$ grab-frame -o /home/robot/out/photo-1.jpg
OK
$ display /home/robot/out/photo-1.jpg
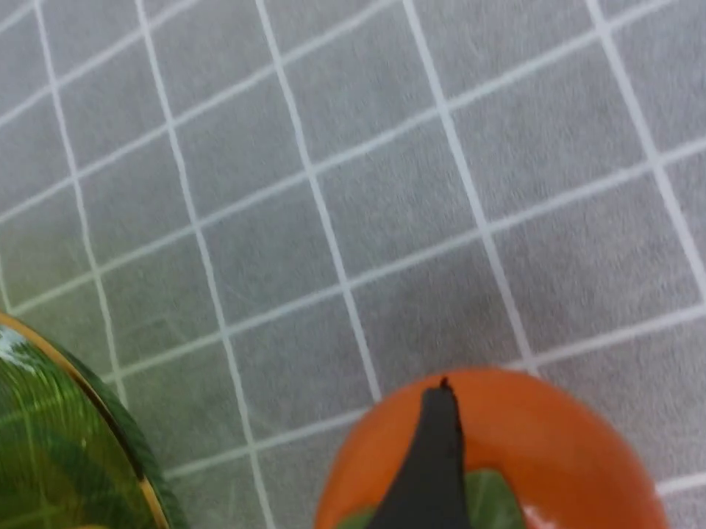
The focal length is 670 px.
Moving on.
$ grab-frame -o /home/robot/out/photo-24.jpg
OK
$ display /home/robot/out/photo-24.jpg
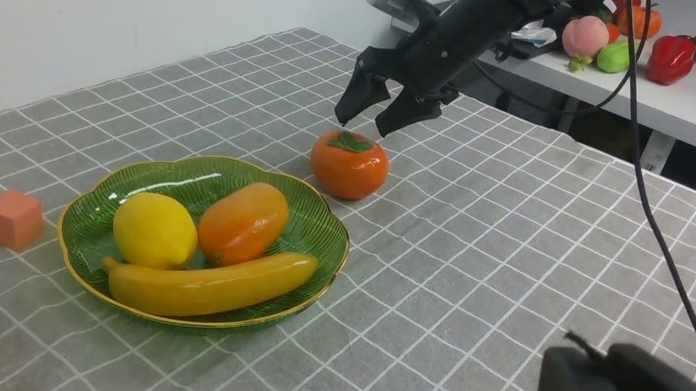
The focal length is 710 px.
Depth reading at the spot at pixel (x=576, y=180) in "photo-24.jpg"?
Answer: 926 mm
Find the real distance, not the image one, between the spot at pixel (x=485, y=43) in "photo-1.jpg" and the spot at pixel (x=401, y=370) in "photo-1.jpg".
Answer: 100 mm
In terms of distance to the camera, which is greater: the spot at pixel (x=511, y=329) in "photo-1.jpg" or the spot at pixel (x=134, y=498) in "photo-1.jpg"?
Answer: The spot at pixel (x=134, y=498) in "photo-1.jpg"
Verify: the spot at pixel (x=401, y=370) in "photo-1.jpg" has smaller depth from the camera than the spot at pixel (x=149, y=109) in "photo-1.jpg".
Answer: Yes
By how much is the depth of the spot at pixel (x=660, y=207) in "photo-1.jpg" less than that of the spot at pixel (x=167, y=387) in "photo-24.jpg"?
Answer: 357 mm
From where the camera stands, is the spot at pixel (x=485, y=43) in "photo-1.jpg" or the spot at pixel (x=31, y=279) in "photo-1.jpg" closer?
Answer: The spot at pixel (x=485, y=43) in "photo-1.jpg"
